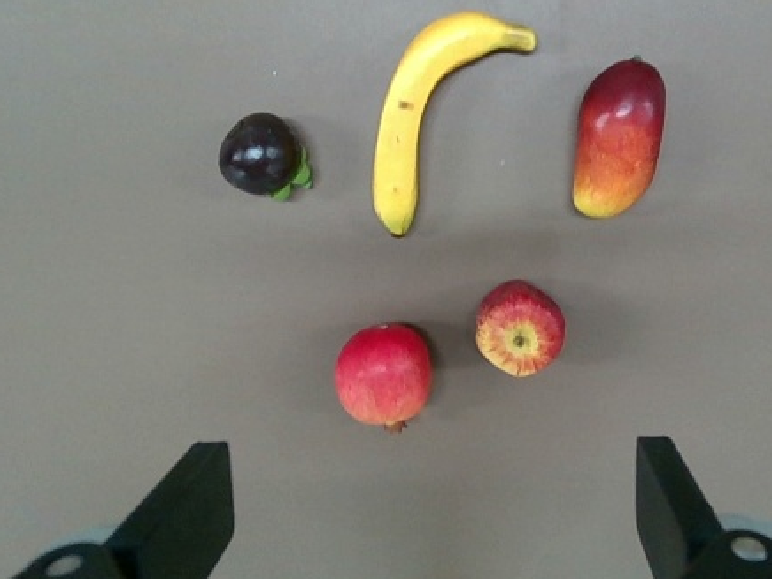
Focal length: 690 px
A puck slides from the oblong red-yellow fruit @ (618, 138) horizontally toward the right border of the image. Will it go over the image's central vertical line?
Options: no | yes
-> no
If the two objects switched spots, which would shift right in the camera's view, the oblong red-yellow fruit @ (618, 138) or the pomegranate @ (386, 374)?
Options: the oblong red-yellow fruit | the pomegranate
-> the pomegranate
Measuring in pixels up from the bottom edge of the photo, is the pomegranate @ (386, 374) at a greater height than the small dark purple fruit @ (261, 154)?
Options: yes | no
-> no
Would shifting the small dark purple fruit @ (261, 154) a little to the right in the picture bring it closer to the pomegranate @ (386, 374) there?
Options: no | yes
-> yes
